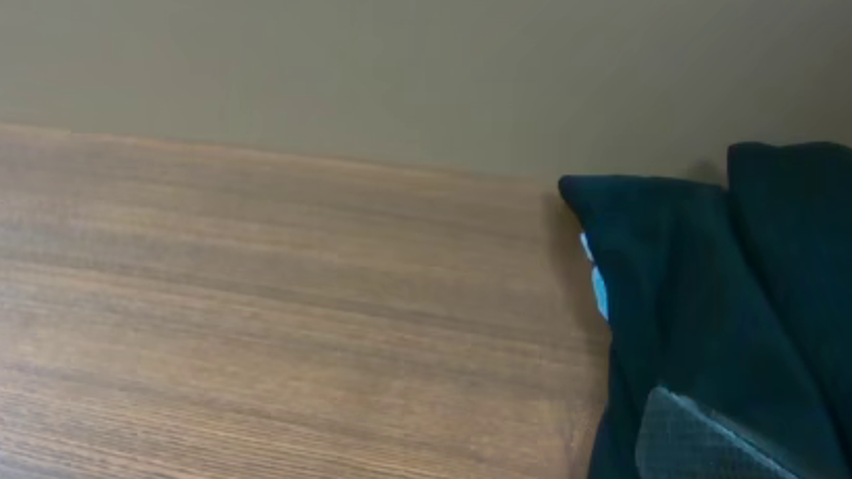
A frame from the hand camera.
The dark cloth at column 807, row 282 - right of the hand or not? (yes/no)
Yes.
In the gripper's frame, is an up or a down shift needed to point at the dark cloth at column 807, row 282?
Down.
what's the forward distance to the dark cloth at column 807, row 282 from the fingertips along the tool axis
20.7 cm.
